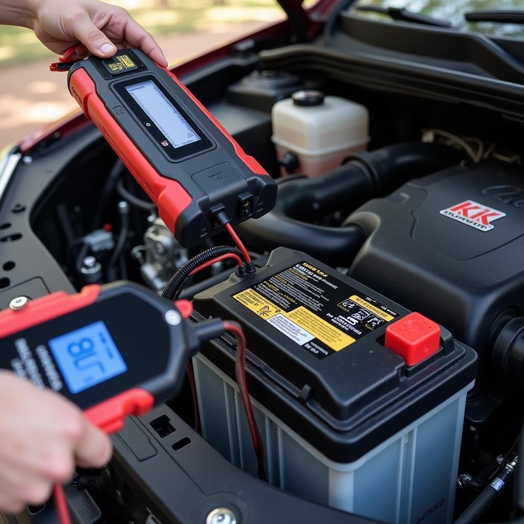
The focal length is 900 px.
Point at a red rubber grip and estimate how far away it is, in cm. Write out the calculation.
Pixel: (129, 152)
Opposite edges: (70, 77), (179, 215)
Size in pixels = sqrt((179 - 70)^2 + (215 - 77)^2) = 176 px
Actual size: about 16.1 cm
Distance = focal length * actual size / size in pixels = 900 * 16.1 / 176 = 82.3 cm
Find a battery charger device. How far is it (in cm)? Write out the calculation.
Pixel: (171, 145)
Opposite edges: (86, 59), (244, 219)
Size in pixels = sqrt((244 - 86)^2 + (219 - 59)^2) = 225 px
Actual size: about 20.9 cm
Distance = focal length * actual size / size in pixels = 900 * 20.9 / 225 = 83.6 cm
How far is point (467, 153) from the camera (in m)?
1.114
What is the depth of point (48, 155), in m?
1.197
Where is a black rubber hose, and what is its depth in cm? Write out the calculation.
Pixel: (341, 197)
Opposite edges: (251, 244), (448, 147)
Size in pixels = sqrt((448 - 251)^2 + (244 - 147)^2) = 220 px
Actual size: about 24.6 cm
Distance = focal length * actual size / size in pixels = 900 * 24.6 / 220 = 100.6 cm
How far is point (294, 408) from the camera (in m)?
0.697
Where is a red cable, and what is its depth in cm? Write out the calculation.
Pixel: (245, 395)
Opposite edges: (232, 323), (263, 480)
Size in pixels = sqrt((263 - 232)^2 + (480 - 323)^2) = 160 px
Actual size: about 12.7 cm
Distance = focal length * actual size / size in pixels = 900 * 12.7 / 160 = 71.4 cm
